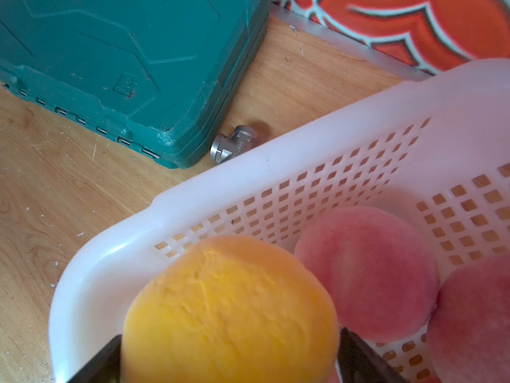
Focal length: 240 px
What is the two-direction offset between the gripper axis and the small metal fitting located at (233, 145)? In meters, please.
Left by 0.003 m, then up by 0.039 m
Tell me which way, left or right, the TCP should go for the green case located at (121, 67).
Left
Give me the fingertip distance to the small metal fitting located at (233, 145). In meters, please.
Approximately 0.163 m
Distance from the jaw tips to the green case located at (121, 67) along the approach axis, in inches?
Approximately 6.6 in
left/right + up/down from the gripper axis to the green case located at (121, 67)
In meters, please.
Left by 0.097 m, then up by 0.097 m
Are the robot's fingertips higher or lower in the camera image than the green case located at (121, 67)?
Lower
